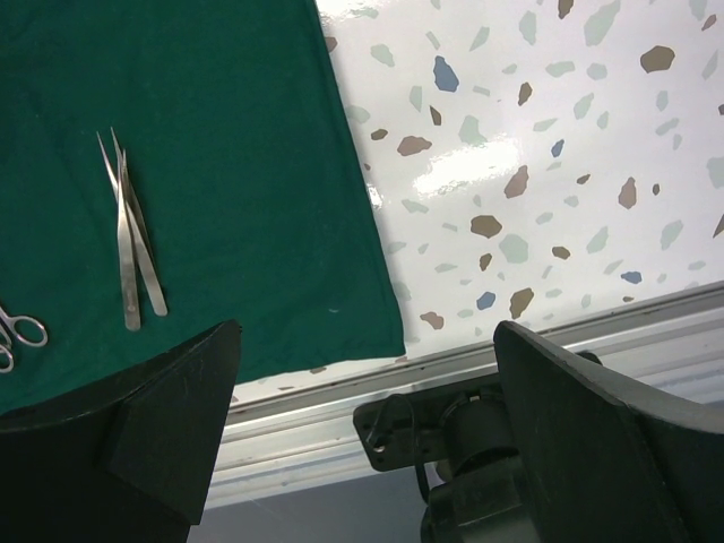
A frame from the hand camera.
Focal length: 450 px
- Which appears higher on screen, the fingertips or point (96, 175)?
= point (96, 175)
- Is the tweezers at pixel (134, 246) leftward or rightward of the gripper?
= left
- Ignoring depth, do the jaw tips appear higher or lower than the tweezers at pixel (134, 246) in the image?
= lower
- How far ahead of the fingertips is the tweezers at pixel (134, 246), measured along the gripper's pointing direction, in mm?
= 127
